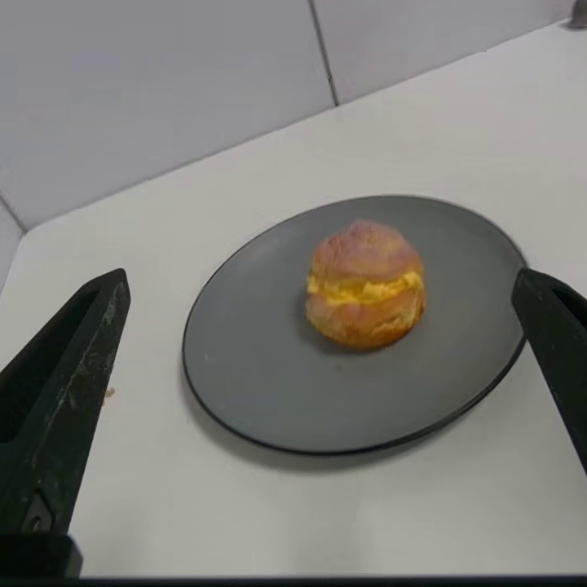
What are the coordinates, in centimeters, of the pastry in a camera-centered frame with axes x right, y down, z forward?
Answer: (5.1, -0.3, 29.0)
